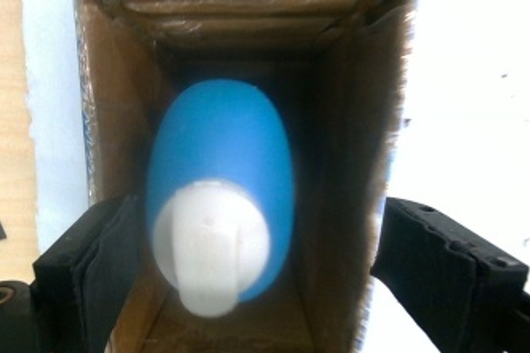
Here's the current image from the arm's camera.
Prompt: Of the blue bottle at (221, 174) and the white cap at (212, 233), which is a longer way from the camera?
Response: The blue bottle.

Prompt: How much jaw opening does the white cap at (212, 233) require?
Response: 3.0 centimetres.

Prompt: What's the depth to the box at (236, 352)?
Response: 17.2 centimetres.

